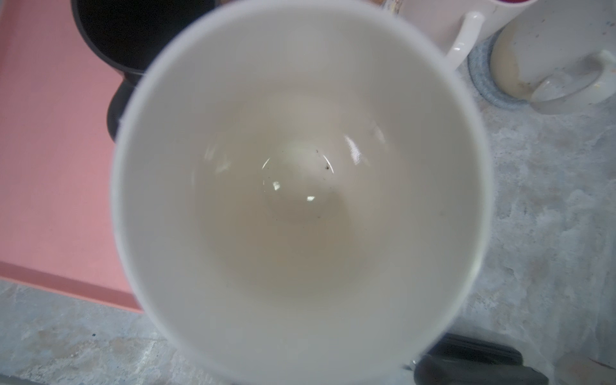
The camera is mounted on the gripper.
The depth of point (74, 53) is 20.8 cm.
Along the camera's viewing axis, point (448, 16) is 17.7 cm out.
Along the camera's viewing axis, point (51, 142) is 20.4 cm out.
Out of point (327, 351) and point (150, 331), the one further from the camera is point (150, 331).
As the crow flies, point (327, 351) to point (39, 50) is 33.3 cm.
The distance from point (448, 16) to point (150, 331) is 37.5 cm.
